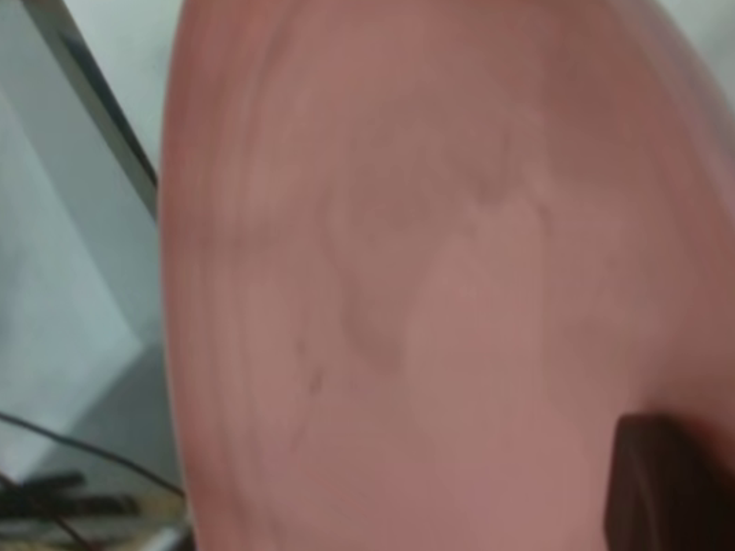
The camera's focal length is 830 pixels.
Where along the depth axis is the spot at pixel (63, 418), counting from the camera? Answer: roughly 916 mm
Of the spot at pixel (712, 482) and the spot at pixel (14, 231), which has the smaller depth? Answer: the spot at pixel (712, 482)
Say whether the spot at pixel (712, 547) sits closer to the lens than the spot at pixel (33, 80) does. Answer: yes
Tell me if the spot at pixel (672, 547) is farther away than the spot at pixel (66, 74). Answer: no
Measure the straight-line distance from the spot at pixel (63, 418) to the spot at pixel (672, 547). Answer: roughly 911 mm
